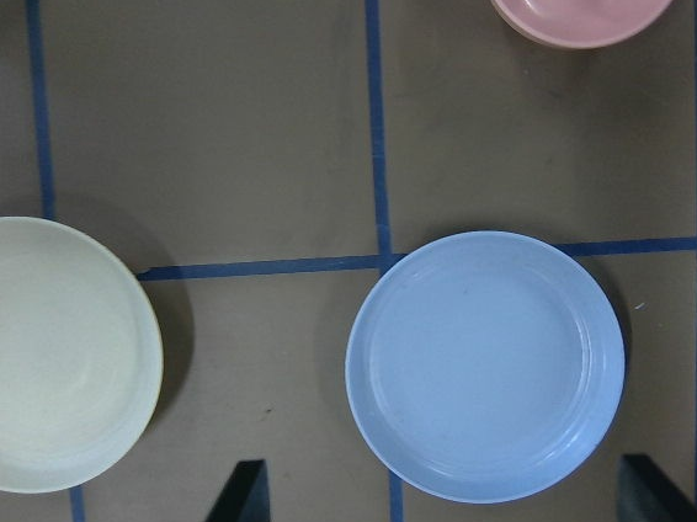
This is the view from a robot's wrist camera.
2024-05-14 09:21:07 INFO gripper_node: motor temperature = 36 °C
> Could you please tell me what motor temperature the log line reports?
The log line reports a motor temperature of 36 °C.
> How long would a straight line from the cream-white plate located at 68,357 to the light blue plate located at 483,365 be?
I'd say 31.0 cm.
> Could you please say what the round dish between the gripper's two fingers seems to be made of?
Probably plastic
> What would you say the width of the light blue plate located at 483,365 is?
20.3 cm wide.
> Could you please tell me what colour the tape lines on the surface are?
The tape lines are dark blue.
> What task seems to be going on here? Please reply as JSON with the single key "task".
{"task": "picking up or arranging dishes on a taped grid"}
